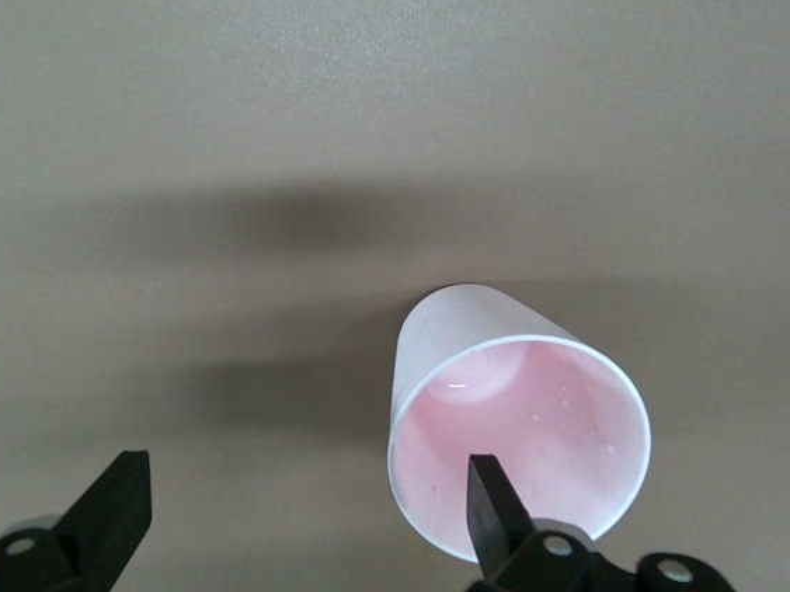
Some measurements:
gap fingertips the pink cup at (491, 380) - 10.0 centimeters
